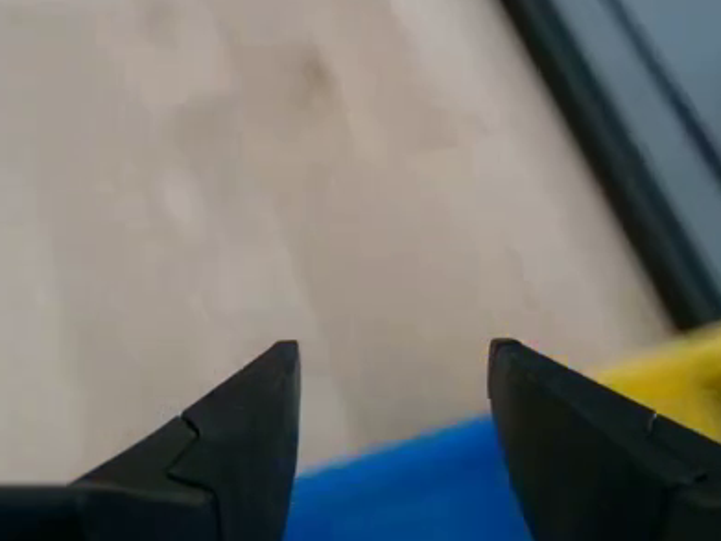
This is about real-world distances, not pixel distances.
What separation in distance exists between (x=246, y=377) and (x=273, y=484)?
0.051 ft

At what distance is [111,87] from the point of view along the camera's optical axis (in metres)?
0.263

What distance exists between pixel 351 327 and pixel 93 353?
0.327 feet

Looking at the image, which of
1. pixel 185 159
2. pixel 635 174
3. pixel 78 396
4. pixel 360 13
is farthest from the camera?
pixel 360 13

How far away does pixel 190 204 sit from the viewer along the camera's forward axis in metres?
0.250

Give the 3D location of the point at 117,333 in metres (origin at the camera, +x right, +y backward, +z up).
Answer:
(-0.093, -0.223, -0.024)

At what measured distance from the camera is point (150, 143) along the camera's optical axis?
0.256 m

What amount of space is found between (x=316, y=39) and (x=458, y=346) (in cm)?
16.8

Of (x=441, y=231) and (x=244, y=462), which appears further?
(x=441, y=231)

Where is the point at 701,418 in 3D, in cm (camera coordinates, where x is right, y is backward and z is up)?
(14.5, -25.9, -6.3)

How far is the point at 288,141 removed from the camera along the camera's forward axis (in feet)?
0.892

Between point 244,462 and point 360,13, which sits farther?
point 360,13

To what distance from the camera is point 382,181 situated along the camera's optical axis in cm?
27.4

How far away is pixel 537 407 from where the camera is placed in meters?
0.086

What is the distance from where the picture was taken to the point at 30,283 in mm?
222

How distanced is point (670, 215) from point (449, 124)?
0.365 feet

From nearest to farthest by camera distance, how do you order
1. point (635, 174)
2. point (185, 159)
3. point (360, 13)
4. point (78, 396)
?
point (78, 396) < point (185, 159) < point (635, 174) < point (360, 13)

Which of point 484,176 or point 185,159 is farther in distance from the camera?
point 484,176

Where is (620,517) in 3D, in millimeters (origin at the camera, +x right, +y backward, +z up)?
(29, -67, -27)

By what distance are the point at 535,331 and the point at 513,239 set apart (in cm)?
4.4

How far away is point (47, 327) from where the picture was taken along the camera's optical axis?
21.7 centimetres

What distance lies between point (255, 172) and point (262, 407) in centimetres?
19.8

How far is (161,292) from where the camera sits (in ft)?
0.762
